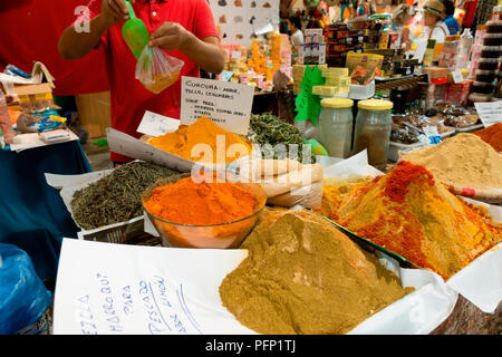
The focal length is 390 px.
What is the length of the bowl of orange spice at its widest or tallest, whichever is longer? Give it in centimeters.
26.9
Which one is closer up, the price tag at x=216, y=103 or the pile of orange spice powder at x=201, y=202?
pile of orange spice powder
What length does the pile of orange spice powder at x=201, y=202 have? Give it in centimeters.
25.5
